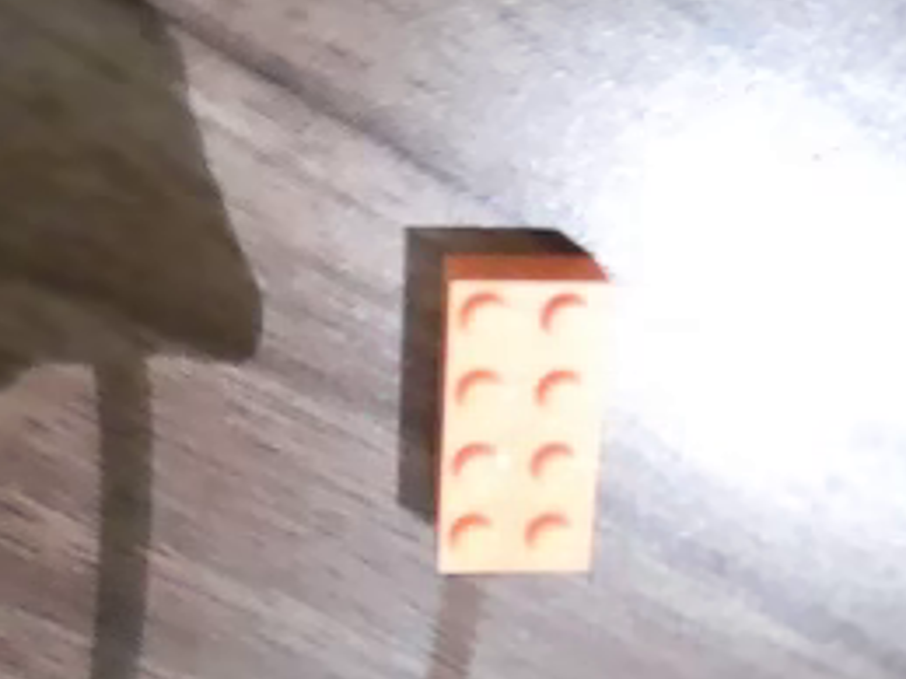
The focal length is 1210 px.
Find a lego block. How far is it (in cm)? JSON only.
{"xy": [526, 313], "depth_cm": 12.4}
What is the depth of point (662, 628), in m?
0.15
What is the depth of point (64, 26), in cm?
12.2
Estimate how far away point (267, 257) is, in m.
0.13
